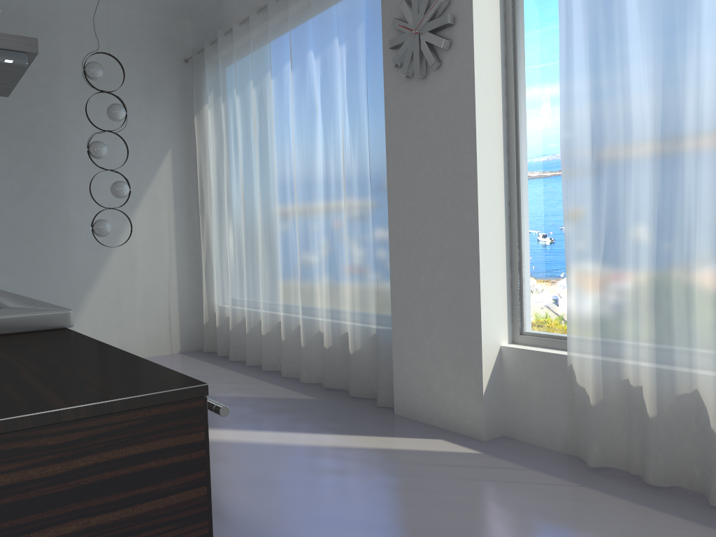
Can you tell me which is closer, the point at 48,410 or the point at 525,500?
the point at 48,410

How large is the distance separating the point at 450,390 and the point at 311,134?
2.27 meters

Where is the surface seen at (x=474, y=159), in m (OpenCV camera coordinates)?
(0.62, -0.58, 3.29)

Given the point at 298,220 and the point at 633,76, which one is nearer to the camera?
the point at 633,76

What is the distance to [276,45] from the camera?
16.4 feet

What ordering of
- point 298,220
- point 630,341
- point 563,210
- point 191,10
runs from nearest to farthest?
point 630,341
point 563,210
point 298,220
point 191,10

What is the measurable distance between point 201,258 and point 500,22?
4125 millimetres

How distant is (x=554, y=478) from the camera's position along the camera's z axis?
2.79 metres

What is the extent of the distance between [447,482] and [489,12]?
2.41 meters

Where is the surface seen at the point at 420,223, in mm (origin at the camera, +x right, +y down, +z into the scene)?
(368, -265, 3648)

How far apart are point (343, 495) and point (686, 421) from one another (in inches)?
57.8

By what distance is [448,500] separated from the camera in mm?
2594

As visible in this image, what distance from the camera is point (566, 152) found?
9.66 feet

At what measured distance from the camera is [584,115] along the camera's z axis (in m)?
2.81

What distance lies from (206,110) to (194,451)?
18.6 feet

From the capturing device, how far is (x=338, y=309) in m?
4.53

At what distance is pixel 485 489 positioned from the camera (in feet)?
8.85

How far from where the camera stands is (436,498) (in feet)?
8.57

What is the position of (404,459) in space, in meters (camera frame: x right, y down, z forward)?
(0.23, 0.95, 3.11)

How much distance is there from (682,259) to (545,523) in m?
1.19

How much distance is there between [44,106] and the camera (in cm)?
574

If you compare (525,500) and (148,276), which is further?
(148,276)

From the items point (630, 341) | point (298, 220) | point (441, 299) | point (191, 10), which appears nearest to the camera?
point (630, 341)
